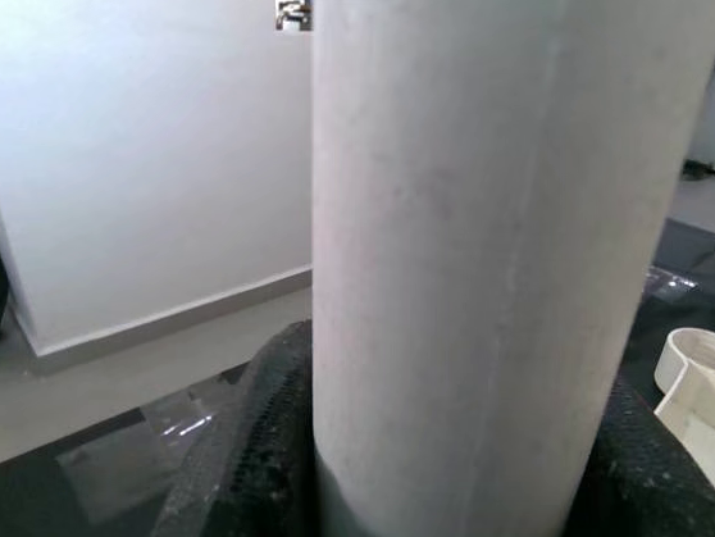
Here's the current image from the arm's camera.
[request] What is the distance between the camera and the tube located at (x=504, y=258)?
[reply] approximately 4.9 cm
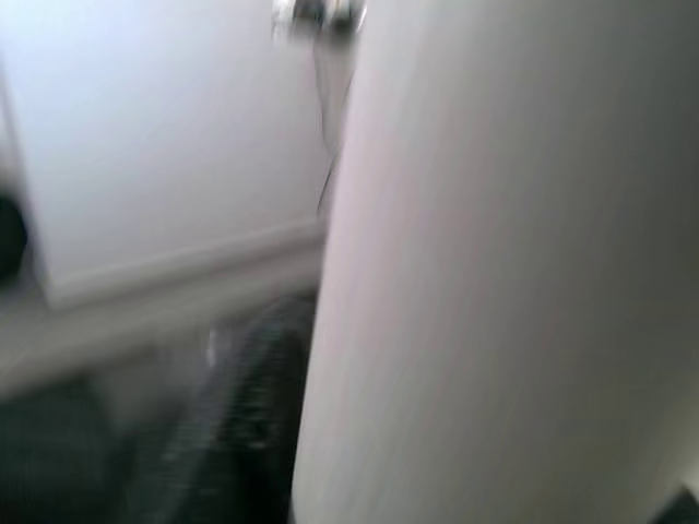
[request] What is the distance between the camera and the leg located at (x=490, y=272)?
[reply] approximately 4.7 cm
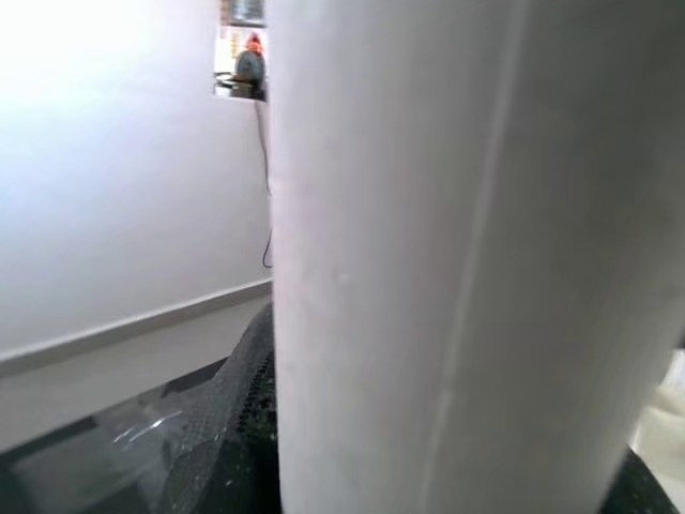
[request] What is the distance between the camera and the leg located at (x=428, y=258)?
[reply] approximately 4.7 cm
